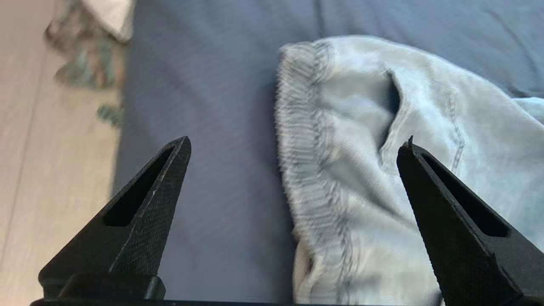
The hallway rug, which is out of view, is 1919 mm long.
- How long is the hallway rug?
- The hallway rug is 1919 mm long.
- What's the depth of the gathered waistband at (310, 169) in this frame, in m? Round it. Return JSON.
- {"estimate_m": 0.25}
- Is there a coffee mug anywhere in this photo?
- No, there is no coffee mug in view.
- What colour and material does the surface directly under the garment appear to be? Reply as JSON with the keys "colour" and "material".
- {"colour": "dark blue-grey", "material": "fabric"}
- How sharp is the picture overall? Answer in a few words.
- Somewhat soft and blurry
